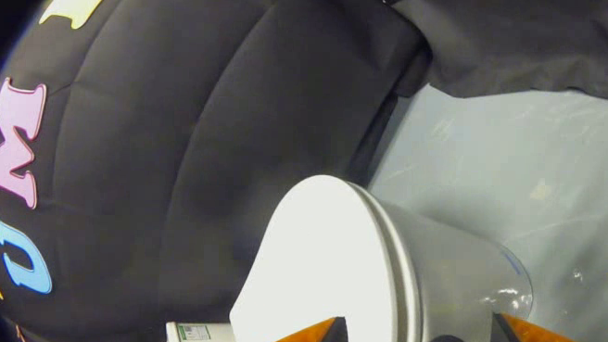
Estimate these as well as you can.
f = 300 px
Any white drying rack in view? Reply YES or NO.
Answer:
NO
What's the depth of point (536, 61) in this frame, in cm? Tell me briefly.
Answer:
The z-distance from the camera to point (536, 61) is 53.5 centimetres.
Please determine whether the grey floor at (606, 175) is closer to the camera than point (528, 139). Reply YES or NO. Write 'not visible' for anything that's not in the picture.
Answer:
YES
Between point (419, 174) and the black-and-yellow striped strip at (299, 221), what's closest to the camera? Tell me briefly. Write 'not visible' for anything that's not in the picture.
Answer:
not visible
